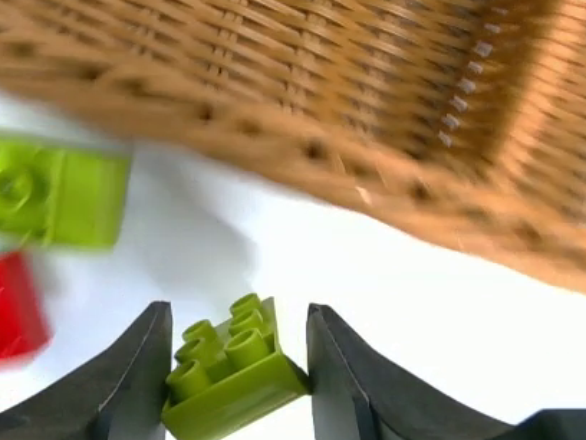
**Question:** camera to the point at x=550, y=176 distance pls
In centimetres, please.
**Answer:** 18.6 centimetres

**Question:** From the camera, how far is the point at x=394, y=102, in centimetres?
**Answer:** 18.5 centimetres

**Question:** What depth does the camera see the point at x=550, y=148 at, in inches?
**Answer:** 7.3 inches

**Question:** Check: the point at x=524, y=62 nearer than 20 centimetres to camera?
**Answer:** yes

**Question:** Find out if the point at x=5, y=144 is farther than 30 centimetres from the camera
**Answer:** no

